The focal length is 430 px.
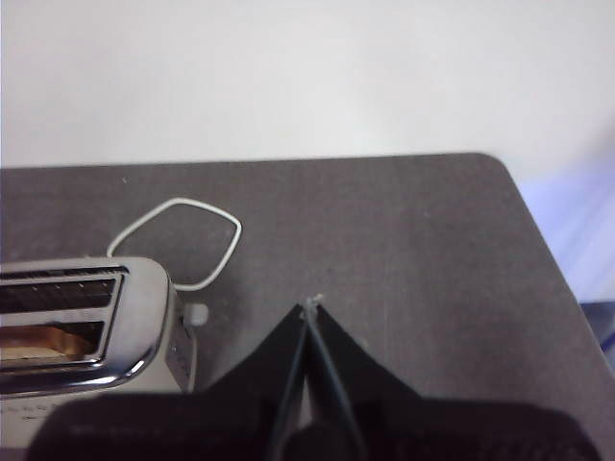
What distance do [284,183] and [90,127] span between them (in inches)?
14.55

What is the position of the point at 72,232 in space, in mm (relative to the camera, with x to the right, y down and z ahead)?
(-417, 7, 748)

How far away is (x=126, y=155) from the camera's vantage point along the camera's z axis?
856 mm

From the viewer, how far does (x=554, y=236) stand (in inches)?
44.42

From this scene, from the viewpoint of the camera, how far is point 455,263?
28.15 inches

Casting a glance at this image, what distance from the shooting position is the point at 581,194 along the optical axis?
101.3cm

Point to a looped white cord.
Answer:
(231, 248)

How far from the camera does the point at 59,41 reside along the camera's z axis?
67.6 centimetres

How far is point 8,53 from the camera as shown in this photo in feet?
2.249

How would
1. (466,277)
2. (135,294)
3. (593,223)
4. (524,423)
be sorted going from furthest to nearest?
1. (593,223)
2. (466,277)
3. (135,294)
4. (524,423)

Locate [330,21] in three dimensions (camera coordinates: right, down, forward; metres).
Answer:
(0.023, -0.324, 0.677)

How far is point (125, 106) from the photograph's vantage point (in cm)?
77.1

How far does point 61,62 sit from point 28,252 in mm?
314

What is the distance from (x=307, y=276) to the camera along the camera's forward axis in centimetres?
69.6

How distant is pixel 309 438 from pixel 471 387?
529 mm

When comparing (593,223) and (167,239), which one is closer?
(167,239)

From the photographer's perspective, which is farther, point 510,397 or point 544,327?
point 544,327

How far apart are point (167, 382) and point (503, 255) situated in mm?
552
